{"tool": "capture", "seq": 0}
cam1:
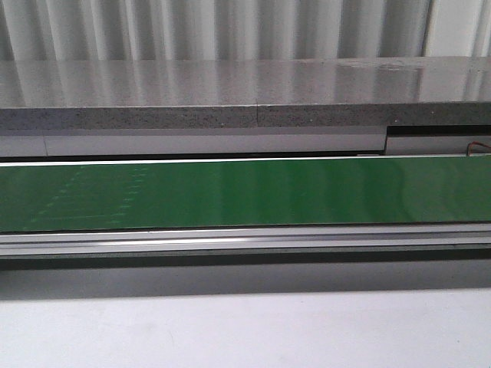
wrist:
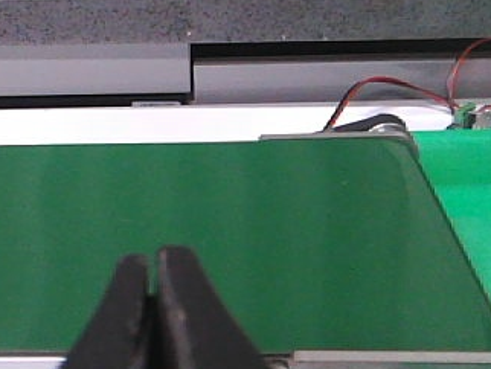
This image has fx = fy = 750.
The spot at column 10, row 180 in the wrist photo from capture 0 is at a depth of 35.6cm.
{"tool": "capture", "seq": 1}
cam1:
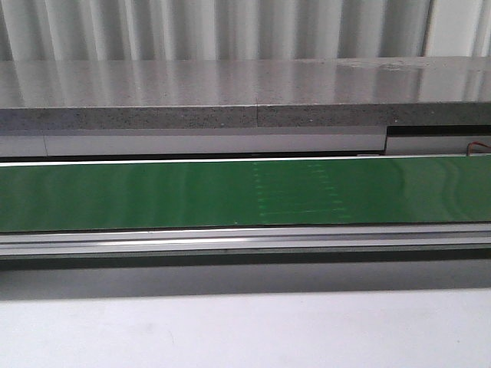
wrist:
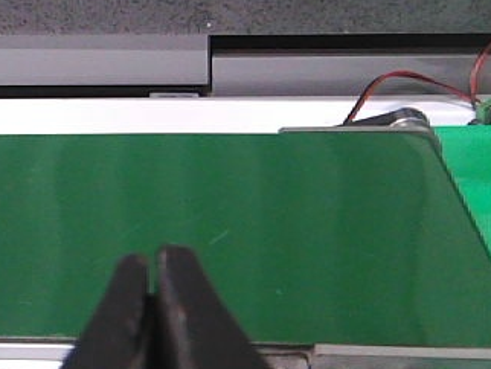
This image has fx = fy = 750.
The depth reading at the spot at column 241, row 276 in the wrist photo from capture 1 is 29.6cm.
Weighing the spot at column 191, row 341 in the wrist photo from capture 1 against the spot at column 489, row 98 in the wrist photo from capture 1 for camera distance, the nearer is the spot at column 191, row 341 in the wrist photo from capture 1.
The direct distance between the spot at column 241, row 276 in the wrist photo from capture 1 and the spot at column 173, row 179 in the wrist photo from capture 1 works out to 7.4cm.
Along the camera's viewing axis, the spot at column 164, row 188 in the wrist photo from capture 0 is 35.3cm out.
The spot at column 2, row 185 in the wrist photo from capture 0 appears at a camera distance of 35.2cm.
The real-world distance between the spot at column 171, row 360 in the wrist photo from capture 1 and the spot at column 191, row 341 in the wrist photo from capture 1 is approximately 0.5cm.
